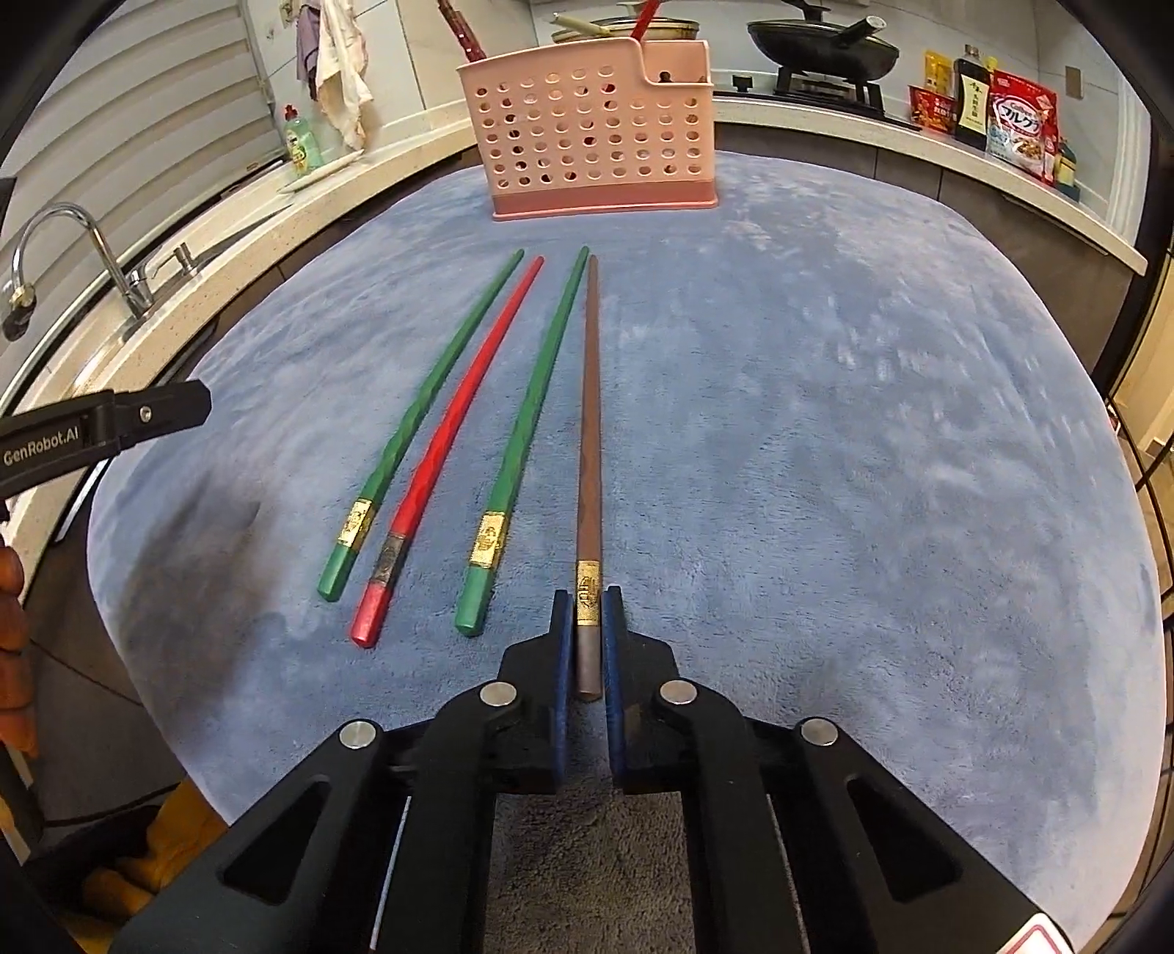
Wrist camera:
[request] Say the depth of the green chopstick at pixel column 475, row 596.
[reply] 0.128 meters.
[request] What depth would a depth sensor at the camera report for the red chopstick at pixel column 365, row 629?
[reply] 0.126 meters.
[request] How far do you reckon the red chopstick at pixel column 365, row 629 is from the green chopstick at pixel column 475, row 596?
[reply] 0.039 meters.
